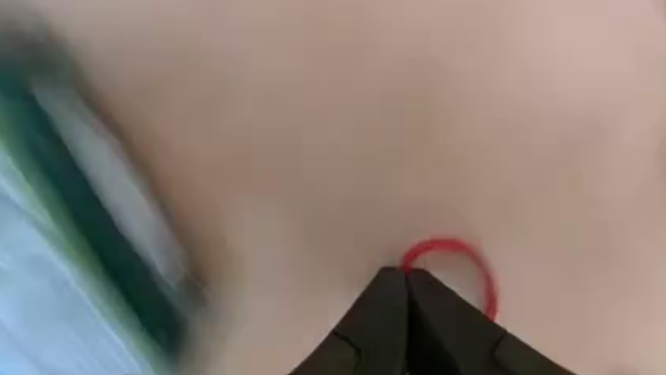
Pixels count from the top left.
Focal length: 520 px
Checking the spot at pixel (82, 324) against the spot at pixel (241, 208), the farther from the camera turns out to be the spot at pixel (241, 208).
The distance from the spot at pixel (82, 324) to the spot at pixel (654, 78) is one hundred seventeen millimetres.
From where the picture was taken, the spot at pixel (133, 15) is about ninety-nine millimetres away.
The distance from the camera to the spot at pixel (654, 78) is one hundred one millimetres.
The estimated depth of the spot at pixel (137, 120) from the camera is one hundred five millimetres.
